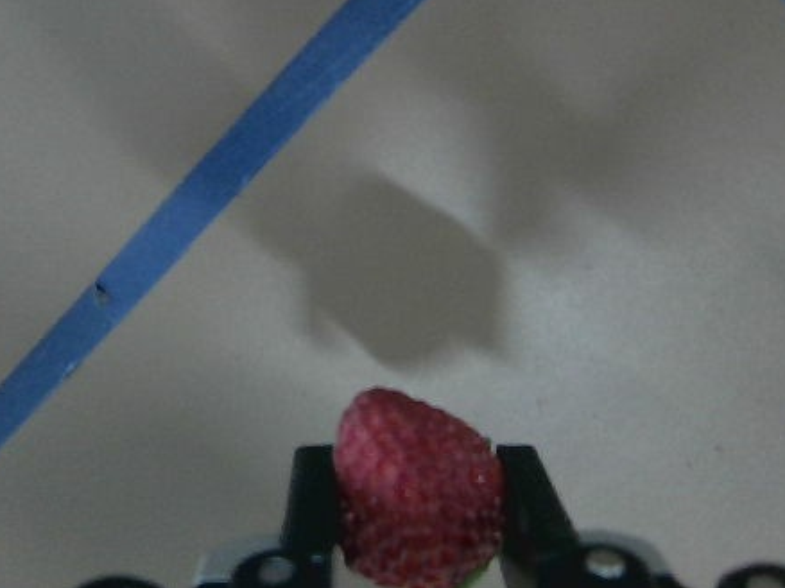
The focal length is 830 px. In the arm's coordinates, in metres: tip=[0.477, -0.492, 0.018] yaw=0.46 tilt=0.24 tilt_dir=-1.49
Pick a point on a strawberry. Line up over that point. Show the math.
Strawberry: pixel (418, 474)
Spot straight below the gripper: (415, 498)
Offset right in the picture: about 0.001 m
Offset up in the picture: about 0.020 m
Picture right, in the arm's axes = (cos(yaw), sin(yaw)) = (cos(0.46), sin(0.46)) = (0.896, 0.444)
Picture up, in the arm's axes = (-sin(yaw), cos(yaw)) = (-0.444, 0.896)
Move = offset right * picture right + offset up * picture up = 0.001 * (0.896, 0.444) + 0.020 * (-0.444, 0.896) = (-0.008, 0.018) m
New position = tip + move = (0.477, -0.492) + (-0.008, 0.018) = (0.469, -0.474) m
Length of the move = sqrt((-0.008)^2 + 0.018^2) = 0.01970 m
Lined up to begin with (within 0.02 m)? 0.01970 < 0.02, so yes
